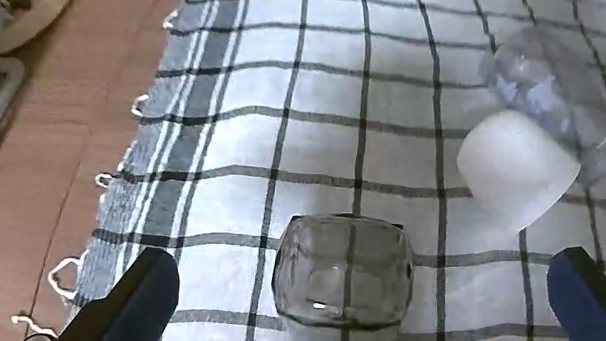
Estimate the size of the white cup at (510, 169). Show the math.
Actual size ≈ 6.3 cm
Opposite edges: (478, 201), (547, 133)
Size in pixels = √((547 − 478)² + (201 − 133)²) = 97 px
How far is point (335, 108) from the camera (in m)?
0.361
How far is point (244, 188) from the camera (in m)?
0.316
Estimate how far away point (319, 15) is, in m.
0.431
